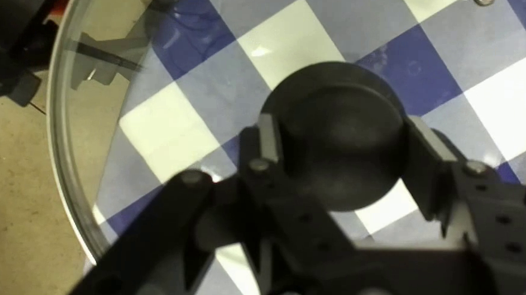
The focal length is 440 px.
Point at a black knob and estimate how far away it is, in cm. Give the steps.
Pixel: (342, 157)
Opposite edges: (307, 66), (375, 202)
Size in the image = √((375 − 307)² + (202 − 66)²) = 152 px
Real size ≈ 5.6 cm
Distance = focal length × real size ÷ size in the image = 440 × 5.6 ÷ 152 = 16.2 cm
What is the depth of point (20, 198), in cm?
123.5
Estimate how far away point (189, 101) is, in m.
0.242
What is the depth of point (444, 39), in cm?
22.0
